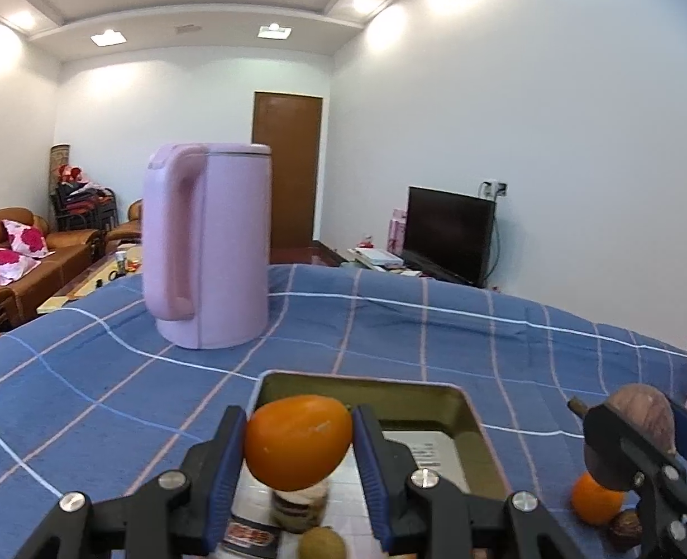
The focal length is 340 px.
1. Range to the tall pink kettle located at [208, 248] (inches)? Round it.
12
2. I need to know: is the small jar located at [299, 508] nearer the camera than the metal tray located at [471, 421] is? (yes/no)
yes
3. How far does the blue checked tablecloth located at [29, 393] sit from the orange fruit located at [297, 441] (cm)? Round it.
26
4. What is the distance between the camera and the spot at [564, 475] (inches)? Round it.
8
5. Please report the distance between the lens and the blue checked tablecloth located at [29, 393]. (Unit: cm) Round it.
18
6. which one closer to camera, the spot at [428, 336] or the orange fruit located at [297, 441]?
orange fruit located at [297, 441]
